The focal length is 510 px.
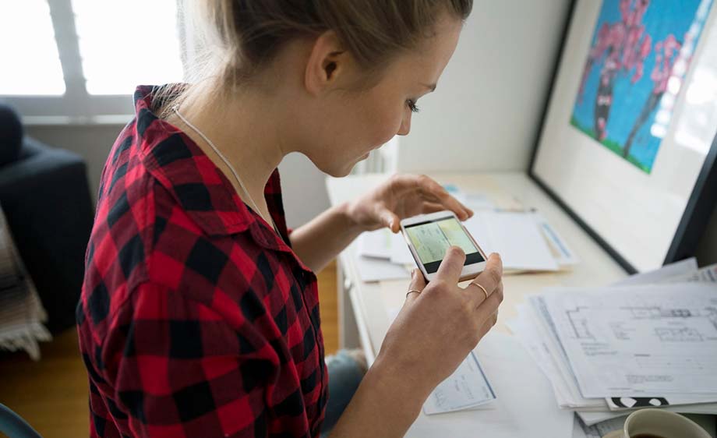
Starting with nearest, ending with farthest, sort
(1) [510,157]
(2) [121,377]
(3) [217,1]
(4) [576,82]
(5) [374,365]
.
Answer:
(2) [121,377], (3) [217,1], (5) [374,365], (4) [576,82], (1) [510,157]

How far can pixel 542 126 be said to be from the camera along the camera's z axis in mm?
1259

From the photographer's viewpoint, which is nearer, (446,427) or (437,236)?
(446,427)

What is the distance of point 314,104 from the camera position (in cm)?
55

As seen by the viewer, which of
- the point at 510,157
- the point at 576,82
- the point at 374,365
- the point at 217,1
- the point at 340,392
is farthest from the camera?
the point at 510,157

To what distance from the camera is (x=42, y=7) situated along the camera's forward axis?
166 cm

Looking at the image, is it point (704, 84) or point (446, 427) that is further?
point (704, 84)

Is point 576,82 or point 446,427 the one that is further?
point 576,82

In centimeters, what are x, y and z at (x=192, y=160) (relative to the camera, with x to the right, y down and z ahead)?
(-16, -6, 50)

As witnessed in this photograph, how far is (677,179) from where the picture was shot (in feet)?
2.73

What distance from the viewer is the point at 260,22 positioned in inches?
19.3

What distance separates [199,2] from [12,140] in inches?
46.8

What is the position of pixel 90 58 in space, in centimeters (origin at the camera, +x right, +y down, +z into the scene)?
(-92, -55, 175)

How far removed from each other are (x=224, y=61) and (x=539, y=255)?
0.68 metres

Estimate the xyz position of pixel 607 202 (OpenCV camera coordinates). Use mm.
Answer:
(492, -33, 1008)

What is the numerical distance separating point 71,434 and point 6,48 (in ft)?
4.15

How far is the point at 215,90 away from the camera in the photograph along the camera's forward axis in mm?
571

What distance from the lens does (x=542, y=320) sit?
2.56 ft

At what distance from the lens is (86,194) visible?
60.7 inches

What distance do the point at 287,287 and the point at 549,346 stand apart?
16.3 inches

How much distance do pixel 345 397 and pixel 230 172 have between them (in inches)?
20.6

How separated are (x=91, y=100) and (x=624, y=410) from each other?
187cm

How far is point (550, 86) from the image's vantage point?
1.23 meters
